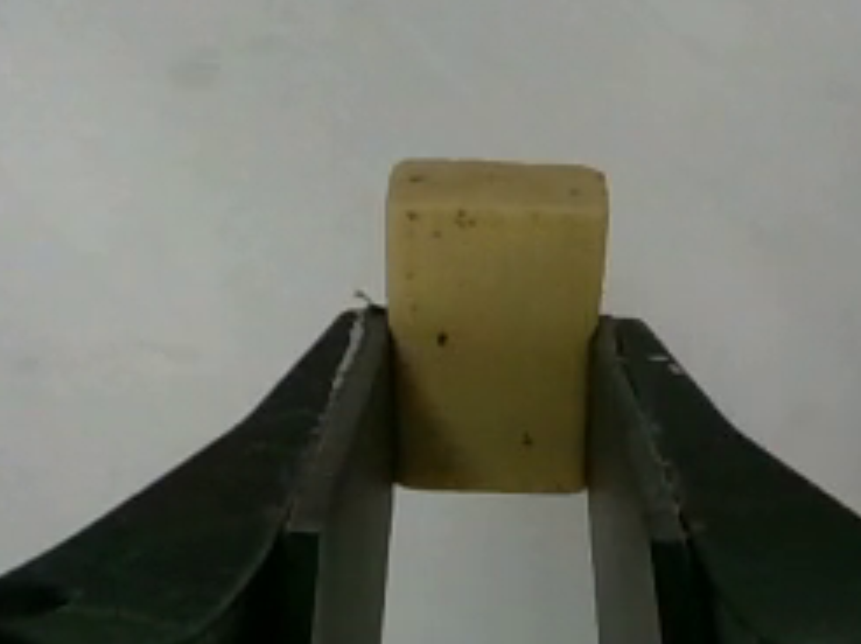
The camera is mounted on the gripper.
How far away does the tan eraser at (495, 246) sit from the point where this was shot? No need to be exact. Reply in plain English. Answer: It's about 14 cm away.
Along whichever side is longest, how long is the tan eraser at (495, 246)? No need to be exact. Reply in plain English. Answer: I'd guess 3 cm.
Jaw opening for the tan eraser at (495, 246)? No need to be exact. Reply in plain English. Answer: Close to 2 cm.
